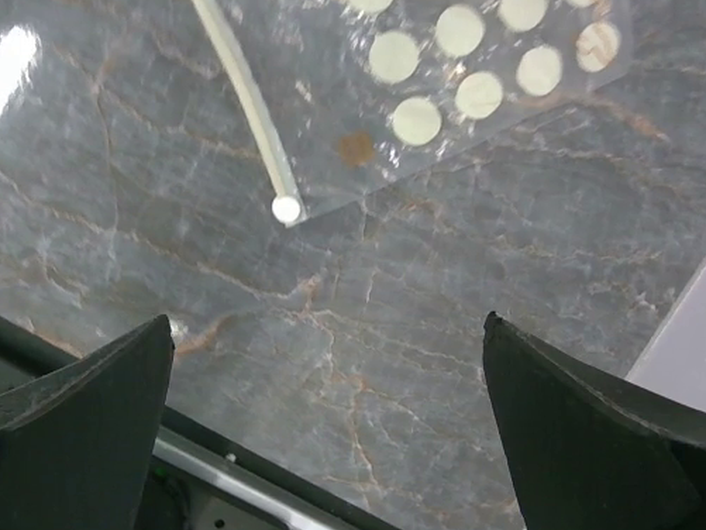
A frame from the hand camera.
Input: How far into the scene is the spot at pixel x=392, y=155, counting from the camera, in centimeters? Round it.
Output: About 34 cm from the camera.
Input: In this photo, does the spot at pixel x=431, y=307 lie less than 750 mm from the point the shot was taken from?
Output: yes
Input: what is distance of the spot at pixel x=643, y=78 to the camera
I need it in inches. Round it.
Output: It's about 15 in away.
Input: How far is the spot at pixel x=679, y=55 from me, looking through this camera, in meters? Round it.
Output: It's about 0.39 m away.
